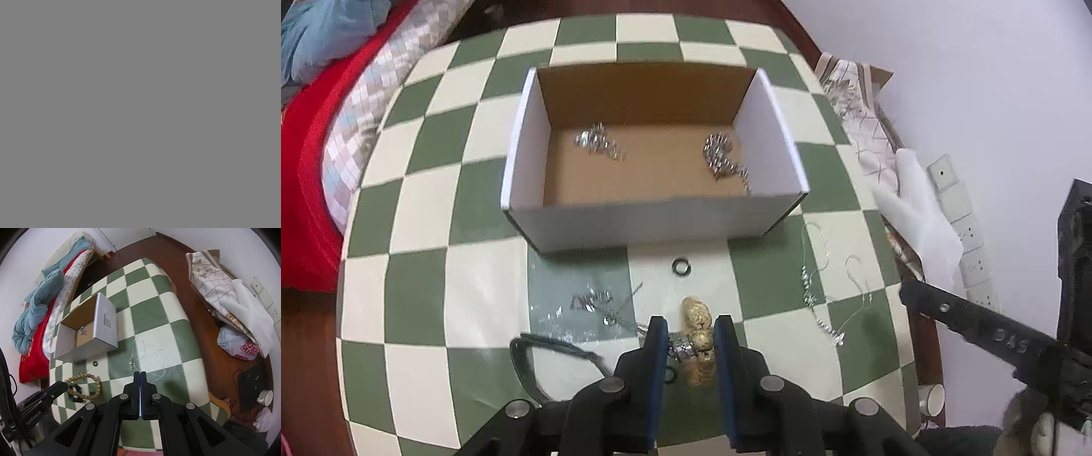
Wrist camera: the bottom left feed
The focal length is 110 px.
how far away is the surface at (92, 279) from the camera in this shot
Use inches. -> 53.6 inches
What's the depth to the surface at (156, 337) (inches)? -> 8.0 inches
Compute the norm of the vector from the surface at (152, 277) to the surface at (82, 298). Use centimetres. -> 30.6 centimetres
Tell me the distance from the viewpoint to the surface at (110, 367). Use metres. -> 0.229 metres
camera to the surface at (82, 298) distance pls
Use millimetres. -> 383 millimetres
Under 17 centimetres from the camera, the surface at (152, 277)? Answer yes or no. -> no
